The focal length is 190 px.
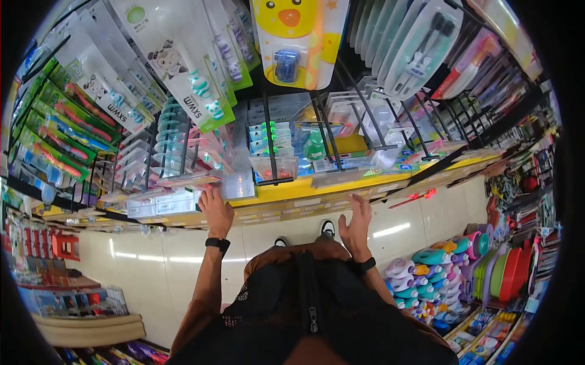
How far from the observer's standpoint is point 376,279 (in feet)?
1.186

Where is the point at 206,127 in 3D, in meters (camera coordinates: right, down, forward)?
(-0.097, -0.068, 0.222)

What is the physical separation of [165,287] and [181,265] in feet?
0.906

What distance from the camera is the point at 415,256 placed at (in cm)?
113.0

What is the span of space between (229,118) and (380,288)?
18.55 inches

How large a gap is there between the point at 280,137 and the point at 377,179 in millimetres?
446

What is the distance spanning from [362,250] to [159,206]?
661 millimetres

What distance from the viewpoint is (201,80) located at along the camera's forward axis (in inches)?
5.68

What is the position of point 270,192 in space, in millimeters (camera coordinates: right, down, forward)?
(-38, 43, 613)

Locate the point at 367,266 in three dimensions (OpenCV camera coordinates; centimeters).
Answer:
(20.6, 20.9, 38.2)

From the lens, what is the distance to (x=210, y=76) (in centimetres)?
15.3

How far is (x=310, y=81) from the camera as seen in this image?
21.8 cm

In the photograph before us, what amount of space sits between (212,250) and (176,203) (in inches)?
10.02

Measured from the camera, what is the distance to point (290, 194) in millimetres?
618

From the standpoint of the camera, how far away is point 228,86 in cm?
21.0

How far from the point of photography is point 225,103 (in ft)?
0.657

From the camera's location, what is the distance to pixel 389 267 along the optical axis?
113.9 centimetres
